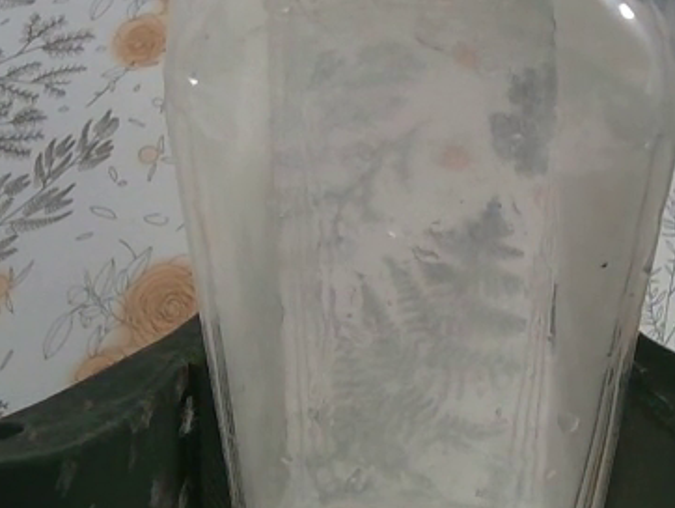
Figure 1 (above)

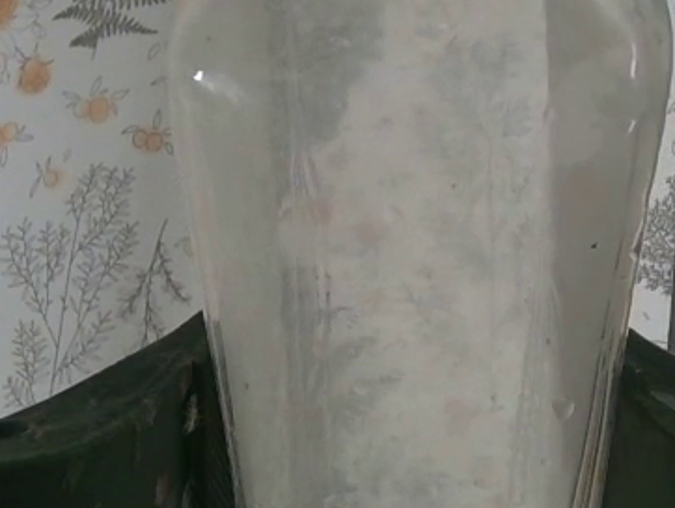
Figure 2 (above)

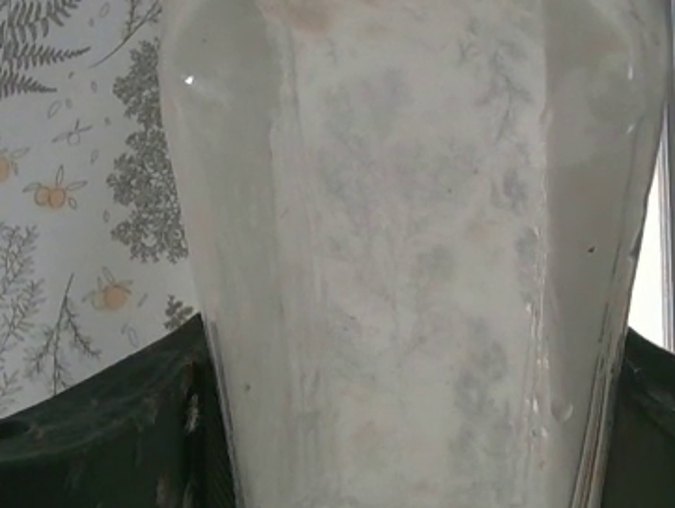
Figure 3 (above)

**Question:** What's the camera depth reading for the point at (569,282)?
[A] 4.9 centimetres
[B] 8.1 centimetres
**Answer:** [B] 8.1 centimetres

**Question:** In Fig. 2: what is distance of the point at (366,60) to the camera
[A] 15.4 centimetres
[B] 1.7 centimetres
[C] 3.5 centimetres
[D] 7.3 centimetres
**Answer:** [D] 7.3 centimetres

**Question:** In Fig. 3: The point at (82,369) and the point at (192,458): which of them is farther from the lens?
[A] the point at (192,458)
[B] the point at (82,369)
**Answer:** [B] the point at (82,369)

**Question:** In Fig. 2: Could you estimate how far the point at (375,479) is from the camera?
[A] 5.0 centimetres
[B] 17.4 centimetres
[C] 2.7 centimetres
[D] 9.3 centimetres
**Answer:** [D] 9.3 centimetres

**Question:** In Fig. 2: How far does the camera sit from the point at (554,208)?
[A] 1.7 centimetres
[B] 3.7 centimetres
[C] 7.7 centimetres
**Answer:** [C] 7.7 centimetres

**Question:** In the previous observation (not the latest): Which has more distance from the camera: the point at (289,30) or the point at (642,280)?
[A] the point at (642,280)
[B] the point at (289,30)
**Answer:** [A] the point at (642,280)

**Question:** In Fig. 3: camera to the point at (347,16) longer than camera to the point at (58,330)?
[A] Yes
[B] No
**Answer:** [B] No

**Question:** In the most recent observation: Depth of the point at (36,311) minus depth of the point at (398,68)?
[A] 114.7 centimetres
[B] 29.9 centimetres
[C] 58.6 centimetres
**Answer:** [B] 29.9 centimetres

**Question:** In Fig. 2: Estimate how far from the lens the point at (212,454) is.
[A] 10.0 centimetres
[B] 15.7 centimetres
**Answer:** [A] 10.0 centimetres

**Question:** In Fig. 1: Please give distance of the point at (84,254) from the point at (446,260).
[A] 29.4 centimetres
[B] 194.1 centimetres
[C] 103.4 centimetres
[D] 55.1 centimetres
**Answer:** [A] 29.4 centimetres

